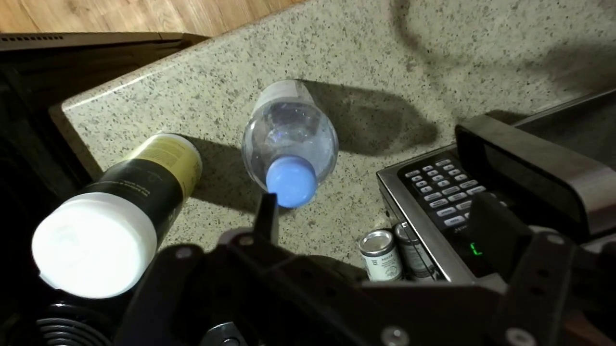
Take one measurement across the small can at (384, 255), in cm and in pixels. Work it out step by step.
Real span ≈ 4.9 cm
Edge pixels: (364, 262), (397, 252)
Apparent span = √((397 − 364)² + (262 − 252)²) = 34 px
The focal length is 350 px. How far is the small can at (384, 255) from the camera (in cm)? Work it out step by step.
Depth = focal length × real span ÷ apparent span = 350 × 4.9 ÷ 34 = 50.4 cm
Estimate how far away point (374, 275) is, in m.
0.502
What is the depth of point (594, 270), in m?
0.111
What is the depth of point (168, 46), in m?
0.970
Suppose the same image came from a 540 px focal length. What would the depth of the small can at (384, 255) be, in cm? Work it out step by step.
Depth = focal length × real span ÷ apparent span = 540 × 4.9 ÷ 34 = 77.8 cm
